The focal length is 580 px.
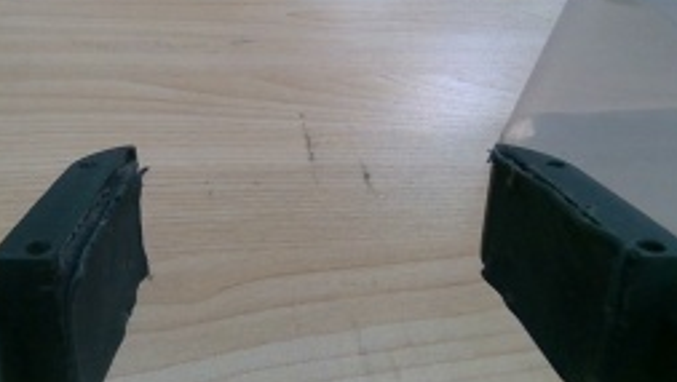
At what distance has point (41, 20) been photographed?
26.4 cm

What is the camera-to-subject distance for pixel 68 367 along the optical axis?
6.7 centimetres

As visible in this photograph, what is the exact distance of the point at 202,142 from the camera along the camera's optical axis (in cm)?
23.3

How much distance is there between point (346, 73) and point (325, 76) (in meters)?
0.012

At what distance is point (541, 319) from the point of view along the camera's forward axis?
0.303 feet

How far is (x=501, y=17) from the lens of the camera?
34.7cm

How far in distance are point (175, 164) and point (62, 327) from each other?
16.2 centimetres

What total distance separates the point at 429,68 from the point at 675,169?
136mm

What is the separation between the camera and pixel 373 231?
22.1 cm

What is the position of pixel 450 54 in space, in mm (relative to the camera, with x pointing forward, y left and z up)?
(310, -58, 72)

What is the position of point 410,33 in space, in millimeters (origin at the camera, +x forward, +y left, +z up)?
(316, -38, 85)

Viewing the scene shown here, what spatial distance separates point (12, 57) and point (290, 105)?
0.424 feet

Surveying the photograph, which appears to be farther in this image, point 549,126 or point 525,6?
point 525,6

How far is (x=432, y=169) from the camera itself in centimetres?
24.9

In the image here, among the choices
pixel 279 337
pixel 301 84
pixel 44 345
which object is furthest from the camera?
pixel 301 84

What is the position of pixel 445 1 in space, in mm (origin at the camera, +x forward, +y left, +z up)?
(347, -62, 112)

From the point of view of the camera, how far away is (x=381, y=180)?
23.9 cm

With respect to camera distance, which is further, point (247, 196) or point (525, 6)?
point (525, 6)

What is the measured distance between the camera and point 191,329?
0.588 feet

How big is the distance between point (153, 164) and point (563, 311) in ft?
0.558

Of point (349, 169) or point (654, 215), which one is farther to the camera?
point (349, 169)

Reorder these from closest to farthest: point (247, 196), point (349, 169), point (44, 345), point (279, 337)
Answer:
point (44, 345) < point (279, 337) < point (247, 196) < point (349, 169)

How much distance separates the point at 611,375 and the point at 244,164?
0.169 m
